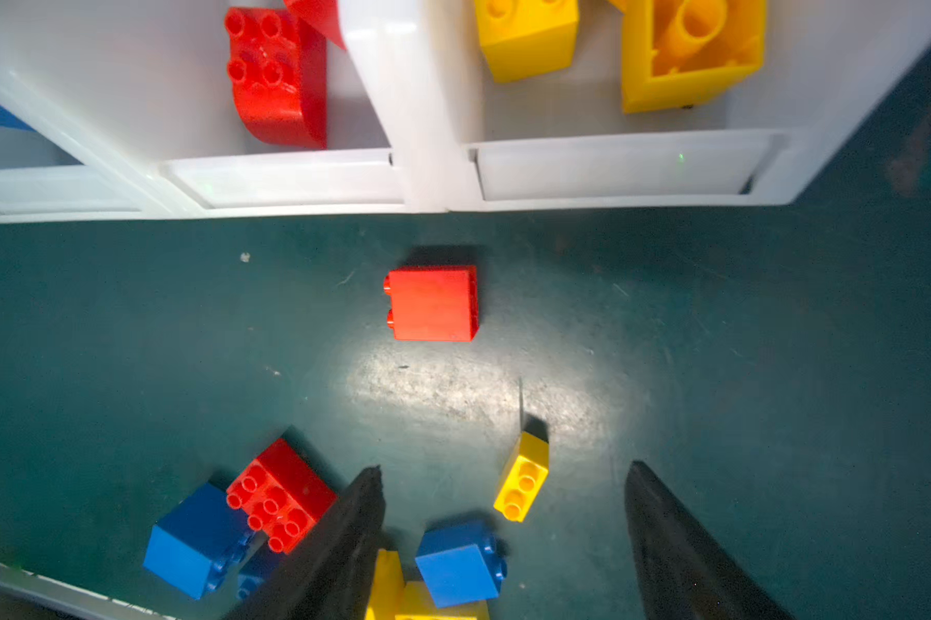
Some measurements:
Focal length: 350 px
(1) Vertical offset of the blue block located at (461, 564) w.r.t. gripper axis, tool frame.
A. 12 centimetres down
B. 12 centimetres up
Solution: A
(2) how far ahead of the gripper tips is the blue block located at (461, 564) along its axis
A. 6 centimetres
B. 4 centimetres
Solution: B
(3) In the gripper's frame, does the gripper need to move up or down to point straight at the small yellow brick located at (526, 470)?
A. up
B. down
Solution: B
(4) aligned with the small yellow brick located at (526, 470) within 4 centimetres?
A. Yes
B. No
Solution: B
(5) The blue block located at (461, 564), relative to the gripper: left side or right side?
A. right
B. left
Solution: B
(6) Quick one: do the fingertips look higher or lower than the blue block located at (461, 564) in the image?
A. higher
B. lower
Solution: A
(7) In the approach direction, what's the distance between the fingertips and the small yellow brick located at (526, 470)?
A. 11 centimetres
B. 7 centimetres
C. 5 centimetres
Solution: C
